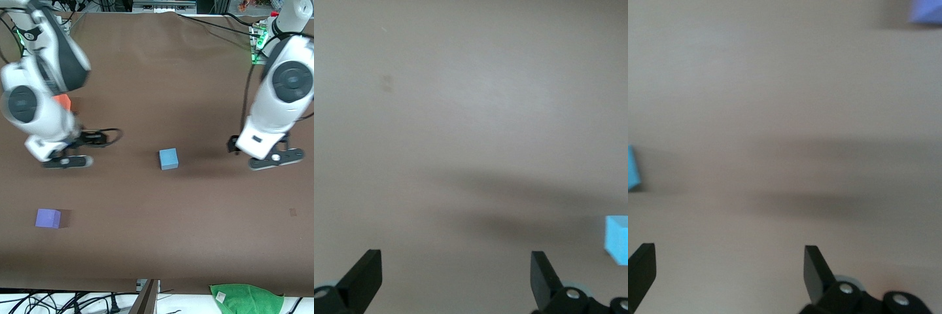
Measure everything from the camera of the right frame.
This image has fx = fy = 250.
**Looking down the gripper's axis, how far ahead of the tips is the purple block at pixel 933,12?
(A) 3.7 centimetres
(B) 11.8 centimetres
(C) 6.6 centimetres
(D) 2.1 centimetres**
(B)

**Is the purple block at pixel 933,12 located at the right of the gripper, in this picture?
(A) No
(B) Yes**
(B)

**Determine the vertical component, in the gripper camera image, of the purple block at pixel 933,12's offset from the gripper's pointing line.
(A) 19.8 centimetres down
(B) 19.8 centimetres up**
(B)

